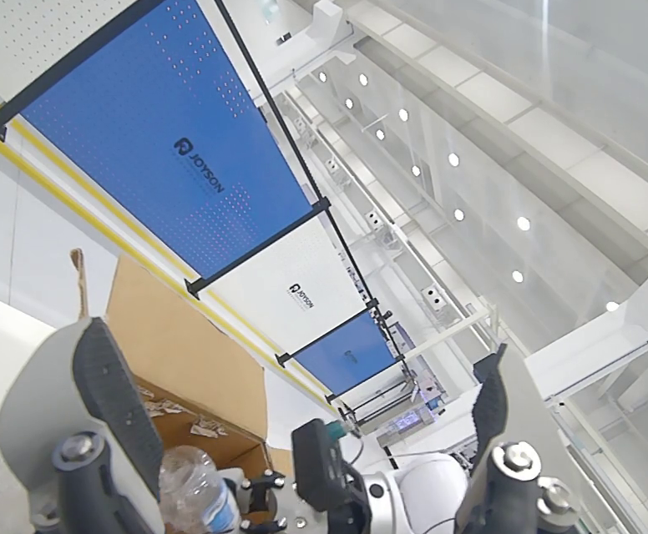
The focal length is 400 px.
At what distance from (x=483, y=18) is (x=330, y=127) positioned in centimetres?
307.7

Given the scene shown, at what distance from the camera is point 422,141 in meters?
7.593

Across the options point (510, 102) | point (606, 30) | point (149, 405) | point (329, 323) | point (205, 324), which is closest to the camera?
point (149, 405)

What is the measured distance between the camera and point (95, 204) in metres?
2.138

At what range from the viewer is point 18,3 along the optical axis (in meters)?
1.590

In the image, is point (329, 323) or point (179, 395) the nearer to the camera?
point (179, 395)

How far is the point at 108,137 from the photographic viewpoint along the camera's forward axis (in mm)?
2013

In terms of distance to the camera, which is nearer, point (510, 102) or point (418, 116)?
point (510, 102)

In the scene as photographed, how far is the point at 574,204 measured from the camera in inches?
219.72

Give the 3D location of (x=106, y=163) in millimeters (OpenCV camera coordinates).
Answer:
(-1120, -538, 2073)

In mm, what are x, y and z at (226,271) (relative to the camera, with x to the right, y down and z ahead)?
(-676, 31, 2793)

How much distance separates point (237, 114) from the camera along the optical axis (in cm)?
217.9

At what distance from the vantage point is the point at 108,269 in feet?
6.499

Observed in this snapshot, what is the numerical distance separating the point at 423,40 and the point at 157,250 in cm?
610.6

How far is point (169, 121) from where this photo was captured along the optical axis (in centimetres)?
207.5

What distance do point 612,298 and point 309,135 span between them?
5558 millimetres

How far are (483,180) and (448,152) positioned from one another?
0.830 meters

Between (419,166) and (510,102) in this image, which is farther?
(419,166)

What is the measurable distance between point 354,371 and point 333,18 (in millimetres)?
6040

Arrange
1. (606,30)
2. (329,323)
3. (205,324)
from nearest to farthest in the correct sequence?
(205,324)
(329,323)
(606,30)

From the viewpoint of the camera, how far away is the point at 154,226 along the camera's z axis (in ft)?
7.797

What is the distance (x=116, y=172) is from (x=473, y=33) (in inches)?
231.08

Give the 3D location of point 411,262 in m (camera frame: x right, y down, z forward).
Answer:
(1.534, -0.065, 7.208)
